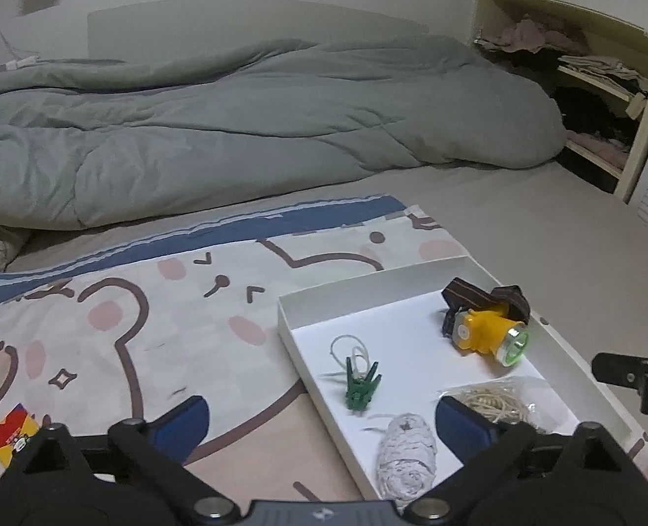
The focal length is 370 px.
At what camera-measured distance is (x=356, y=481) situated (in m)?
0.249

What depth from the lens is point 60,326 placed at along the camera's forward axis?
0.345m

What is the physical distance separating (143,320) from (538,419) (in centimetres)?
44.4

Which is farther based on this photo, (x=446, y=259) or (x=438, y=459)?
(x=446, y=259)

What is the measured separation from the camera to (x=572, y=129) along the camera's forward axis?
3.537 feet

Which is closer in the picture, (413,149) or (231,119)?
(231,119)

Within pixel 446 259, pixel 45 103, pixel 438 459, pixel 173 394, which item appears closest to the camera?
pixel 438 459

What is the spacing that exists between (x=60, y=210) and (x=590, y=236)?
107.6cm

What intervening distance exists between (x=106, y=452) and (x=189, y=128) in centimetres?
64.3

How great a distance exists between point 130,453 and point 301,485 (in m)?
0.228

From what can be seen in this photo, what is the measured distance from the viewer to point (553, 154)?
1.011 meters

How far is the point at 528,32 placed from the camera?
1044 mm

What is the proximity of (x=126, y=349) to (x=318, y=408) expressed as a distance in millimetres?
213

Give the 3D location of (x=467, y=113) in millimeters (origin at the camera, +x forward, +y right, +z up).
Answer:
(874, 378, 411)

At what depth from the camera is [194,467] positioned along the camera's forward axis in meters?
0.258

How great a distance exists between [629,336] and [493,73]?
983 millimetres

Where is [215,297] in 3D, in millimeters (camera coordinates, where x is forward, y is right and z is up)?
(416, -126, -39)

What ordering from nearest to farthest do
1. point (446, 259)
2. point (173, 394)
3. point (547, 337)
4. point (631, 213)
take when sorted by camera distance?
point (173, 394)
point (547, 337)
point (446, 259)
point (631, 213)

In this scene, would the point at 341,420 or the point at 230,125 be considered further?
the point at 230,125

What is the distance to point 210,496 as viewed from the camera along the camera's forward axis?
0.058m

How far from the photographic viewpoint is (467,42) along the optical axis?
4.148 feet

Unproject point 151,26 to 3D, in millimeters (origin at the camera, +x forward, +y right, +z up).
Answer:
(801, -476, 695)

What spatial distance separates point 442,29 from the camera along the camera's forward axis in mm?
1203
